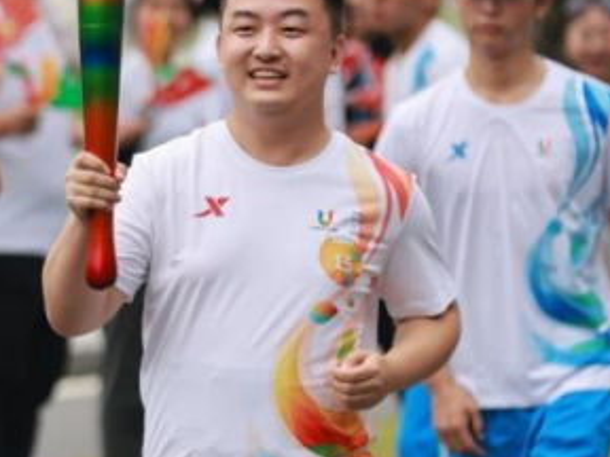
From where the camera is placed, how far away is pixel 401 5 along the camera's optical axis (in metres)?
17.8

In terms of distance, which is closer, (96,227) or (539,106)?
(96,227)

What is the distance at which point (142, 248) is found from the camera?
10.5 m

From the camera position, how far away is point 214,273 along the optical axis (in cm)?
1044

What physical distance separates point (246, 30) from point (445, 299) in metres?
0.80

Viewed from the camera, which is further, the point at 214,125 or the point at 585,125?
the point at 585,125

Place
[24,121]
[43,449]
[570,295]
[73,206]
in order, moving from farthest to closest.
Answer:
[43,449], [24,121], [570,295], [73,206]

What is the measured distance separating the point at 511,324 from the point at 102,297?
3.71 metres

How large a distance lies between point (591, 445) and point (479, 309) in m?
0.43

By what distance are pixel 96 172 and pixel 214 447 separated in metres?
1.17

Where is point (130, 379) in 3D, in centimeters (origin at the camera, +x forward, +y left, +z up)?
(1931, 57, -49)

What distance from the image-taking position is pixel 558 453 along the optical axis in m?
13.7

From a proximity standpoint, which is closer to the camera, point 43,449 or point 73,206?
point 73,206

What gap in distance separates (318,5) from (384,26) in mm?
7337

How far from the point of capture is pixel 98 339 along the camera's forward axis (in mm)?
31227

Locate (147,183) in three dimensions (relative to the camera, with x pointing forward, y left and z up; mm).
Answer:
(10569, 281, 81)

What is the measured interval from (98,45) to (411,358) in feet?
6.14

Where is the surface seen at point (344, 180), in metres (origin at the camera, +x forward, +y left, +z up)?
(10.66, -0.07, 0.09)

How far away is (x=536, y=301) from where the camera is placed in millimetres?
13865

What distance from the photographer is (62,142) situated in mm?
18642

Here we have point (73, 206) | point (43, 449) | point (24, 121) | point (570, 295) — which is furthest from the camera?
point (43, 449)

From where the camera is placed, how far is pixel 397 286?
10944 mm

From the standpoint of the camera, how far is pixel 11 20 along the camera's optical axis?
18453 mm
